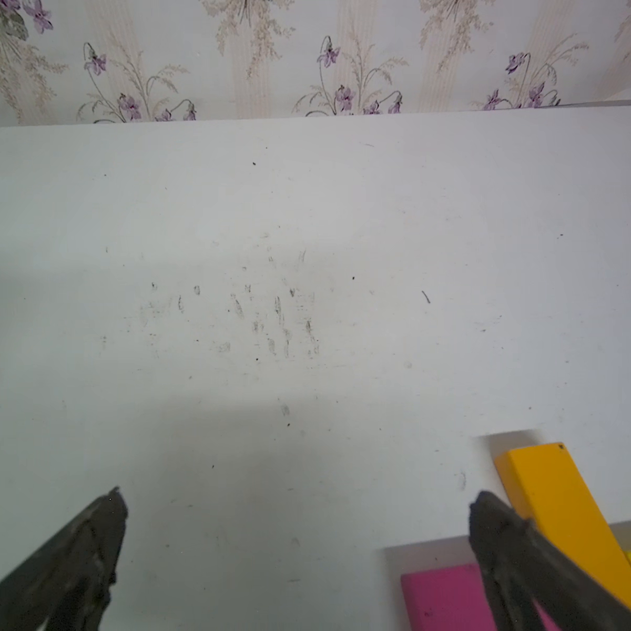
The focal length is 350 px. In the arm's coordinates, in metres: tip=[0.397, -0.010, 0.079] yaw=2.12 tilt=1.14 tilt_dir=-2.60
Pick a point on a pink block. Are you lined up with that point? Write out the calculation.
Pink block: pixel (442, 598)
Spot straight below the gripper: (296, 548)
Offset right in the picture: about 0.056 m
Offset up in the picture: about -0.016 m
Picture right, in the arm's axes = (cos(yaw), sin(yaw)) = (cos(2.12), sin(2.12)) = (-0.522, 0.853)
Picture up, in the arm's axes = (-sin(yaw), cos(yaw)) = (-0.853, -0.522)
Move = offset right * picture right + offset up * picture up = 0.056 * (-0.522, 0.853) + (-0.016) * (-0.853, -0.522) = (-0.016, 0.056) m
Goal = tip + move = (0.397, -0.010) + (-0.016, 0.056) = (0.381, 0.046) m
Length of the move = sqrt((-0.016)^2 + 0.056^2) = 0.058 m
Lined up (within 0.02 m)? 0.058 >= 0.02, so no
